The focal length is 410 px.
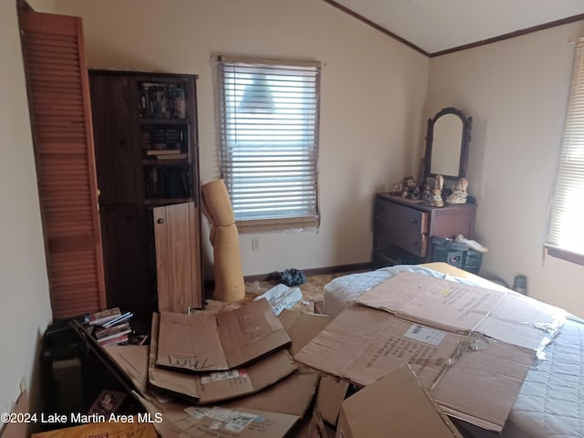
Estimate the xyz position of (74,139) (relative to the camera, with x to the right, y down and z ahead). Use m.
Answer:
(-1.07, -0.39, 1.99)

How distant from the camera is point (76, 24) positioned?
1927 mm

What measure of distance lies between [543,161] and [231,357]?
8.82ft

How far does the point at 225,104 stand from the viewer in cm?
345

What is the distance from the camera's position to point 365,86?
3861 millimetres

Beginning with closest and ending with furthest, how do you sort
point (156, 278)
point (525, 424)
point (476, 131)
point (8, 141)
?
point (525, 424)
point (8, 141)
point (156, 278)
point (476, 131)

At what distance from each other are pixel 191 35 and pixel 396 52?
192cm

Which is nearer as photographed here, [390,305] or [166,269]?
[390,305]

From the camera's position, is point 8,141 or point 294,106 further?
point 294,106

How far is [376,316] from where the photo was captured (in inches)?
57.6

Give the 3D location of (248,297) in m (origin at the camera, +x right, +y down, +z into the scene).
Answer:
(-0.37, 0.67, 3.46)

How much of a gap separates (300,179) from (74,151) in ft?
7.05

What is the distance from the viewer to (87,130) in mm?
2010

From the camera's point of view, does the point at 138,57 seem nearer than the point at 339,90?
Yes

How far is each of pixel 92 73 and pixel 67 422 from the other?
218cm

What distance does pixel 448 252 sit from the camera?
328 cm

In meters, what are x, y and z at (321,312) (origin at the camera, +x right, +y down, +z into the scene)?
(0.17, 0.55, 2.38)

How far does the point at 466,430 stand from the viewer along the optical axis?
117 centimetres

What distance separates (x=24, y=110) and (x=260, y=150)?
2.07 metres

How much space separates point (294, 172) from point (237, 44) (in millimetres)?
1190

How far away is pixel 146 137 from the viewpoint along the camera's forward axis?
2977mm

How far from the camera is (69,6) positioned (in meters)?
2.99

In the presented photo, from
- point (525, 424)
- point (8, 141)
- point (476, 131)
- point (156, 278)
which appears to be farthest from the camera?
point (476, 131)
